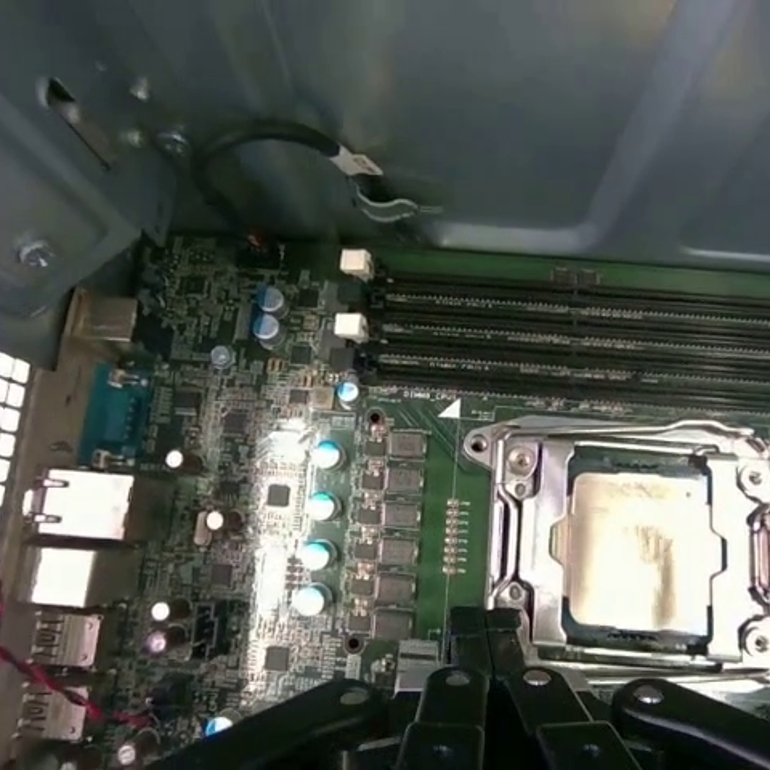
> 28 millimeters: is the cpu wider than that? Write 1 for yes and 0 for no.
1
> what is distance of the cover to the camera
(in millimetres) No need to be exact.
185 millimeters
